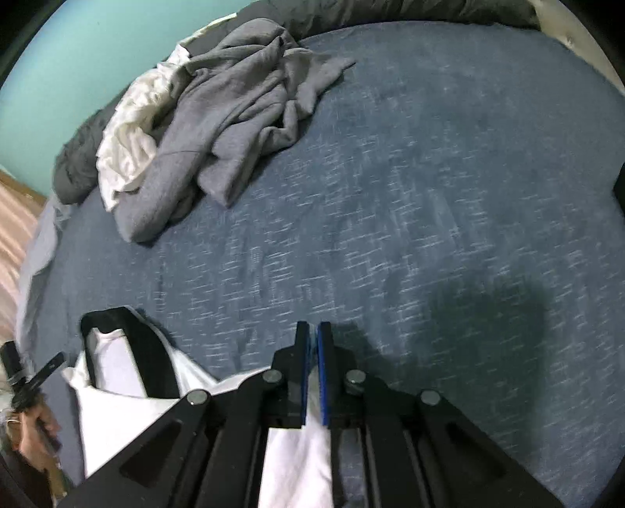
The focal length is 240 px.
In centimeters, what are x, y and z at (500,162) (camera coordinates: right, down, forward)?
(14.8, -8.2, 13.1)

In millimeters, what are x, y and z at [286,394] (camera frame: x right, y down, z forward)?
(-9, 48, 81)

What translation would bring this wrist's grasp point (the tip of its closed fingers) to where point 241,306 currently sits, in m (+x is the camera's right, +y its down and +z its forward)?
(-0.051, -0.008, 0.039)

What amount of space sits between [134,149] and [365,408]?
1.259 feet

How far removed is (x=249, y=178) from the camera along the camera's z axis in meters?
0.223

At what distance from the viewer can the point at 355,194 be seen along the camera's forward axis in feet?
0.552

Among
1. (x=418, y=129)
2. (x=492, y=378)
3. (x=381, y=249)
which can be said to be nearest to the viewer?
(x=492, y=378)

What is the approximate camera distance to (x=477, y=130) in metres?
0.148

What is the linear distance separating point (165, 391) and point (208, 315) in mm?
78

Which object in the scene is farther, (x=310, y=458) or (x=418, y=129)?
(x=418, y=129)

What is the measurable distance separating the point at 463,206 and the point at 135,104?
16.61 inches

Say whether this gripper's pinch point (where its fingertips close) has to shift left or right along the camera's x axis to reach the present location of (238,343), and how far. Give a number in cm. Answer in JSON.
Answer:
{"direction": "left", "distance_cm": 5.2}

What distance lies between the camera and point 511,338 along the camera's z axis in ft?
0.316

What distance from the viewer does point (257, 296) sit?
6.55 inches

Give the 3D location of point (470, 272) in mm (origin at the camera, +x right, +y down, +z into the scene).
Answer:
(93, 3, 119)

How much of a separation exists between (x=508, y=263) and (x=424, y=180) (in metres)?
0.083

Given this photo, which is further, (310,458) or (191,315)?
(191,315)

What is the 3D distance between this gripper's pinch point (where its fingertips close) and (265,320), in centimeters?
4.2

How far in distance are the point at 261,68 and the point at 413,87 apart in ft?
0.636

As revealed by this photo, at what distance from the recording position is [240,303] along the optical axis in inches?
6.67

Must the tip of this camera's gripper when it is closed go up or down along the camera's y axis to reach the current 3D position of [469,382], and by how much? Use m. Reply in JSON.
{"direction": "down", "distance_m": 0.026}

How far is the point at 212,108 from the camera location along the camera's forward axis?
23.4cm

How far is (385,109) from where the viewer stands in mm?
196

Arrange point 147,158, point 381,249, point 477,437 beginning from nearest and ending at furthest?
point 477,437, point 381,249, point 147,158

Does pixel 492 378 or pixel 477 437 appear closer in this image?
pixel 477 437

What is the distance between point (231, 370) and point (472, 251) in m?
0.176

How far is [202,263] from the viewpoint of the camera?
201 millimetres
